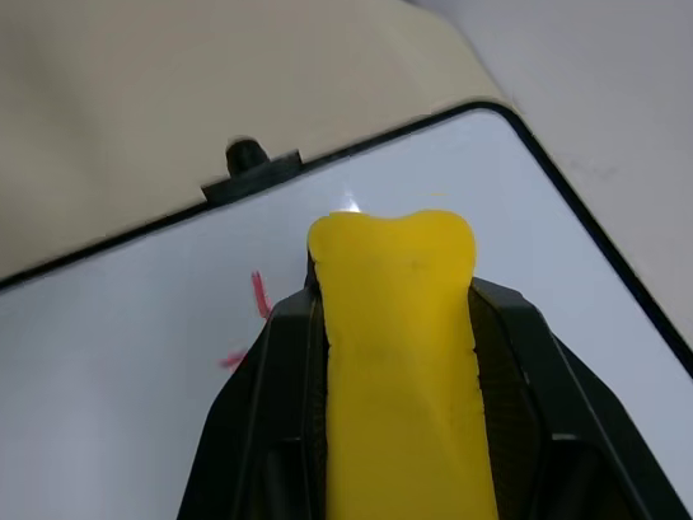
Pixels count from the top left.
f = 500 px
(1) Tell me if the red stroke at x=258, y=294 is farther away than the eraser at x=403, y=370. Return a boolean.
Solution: True
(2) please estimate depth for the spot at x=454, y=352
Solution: 8.7 cm.
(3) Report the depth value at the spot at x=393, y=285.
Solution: 9.4 cm.
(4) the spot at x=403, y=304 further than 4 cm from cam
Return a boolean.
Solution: True
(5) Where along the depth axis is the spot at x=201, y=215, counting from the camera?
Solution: 14.3 cm.
